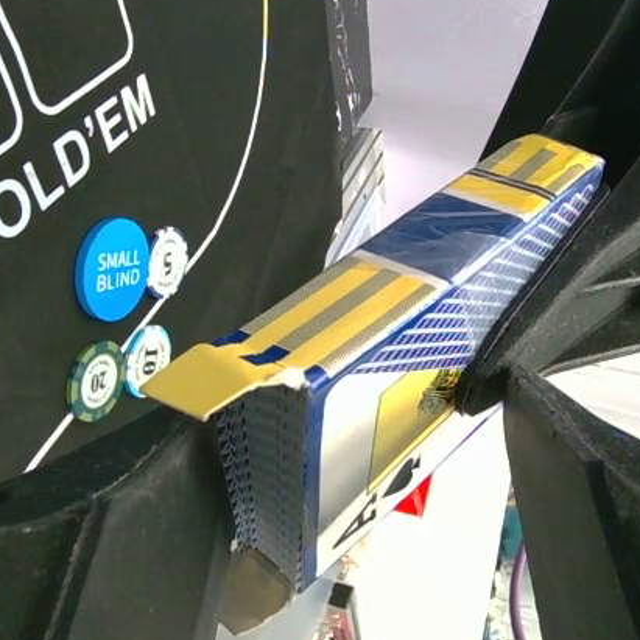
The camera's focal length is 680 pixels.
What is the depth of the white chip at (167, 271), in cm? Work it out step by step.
Real size ≈ 4.0 cm
Opposite edges: (166, 298), (171, 227)
Apparent size = √((171 - 166)² + (298 - 227)²) = 71 px
Distance from the camera = focal length × real size / apparent size = 680 × 4.0 / 71 = 38.3 cm
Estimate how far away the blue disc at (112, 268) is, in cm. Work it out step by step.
Real size ≈ 5.0 cm
Opposite edges: (112, 218), (112, 321)
Apparent size = 321 - 218 = 103 px
Distance from the camera = focal length × real size / apparent size = 680 × 5.0 / 103 = 33.0 cm
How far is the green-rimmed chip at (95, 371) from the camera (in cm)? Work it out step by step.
Real size ≈ 3.8 cm
Opposite edges: (95, 343), (95, 419)
Apparent size = 419 - 343 = 76 px
Distance from the camera = focal length × real size / apparent size = 680 × 3.8 / 76 = 34.0 cm
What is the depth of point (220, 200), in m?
0.422
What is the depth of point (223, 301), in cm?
44.7
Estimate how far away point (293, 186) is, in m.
0.528
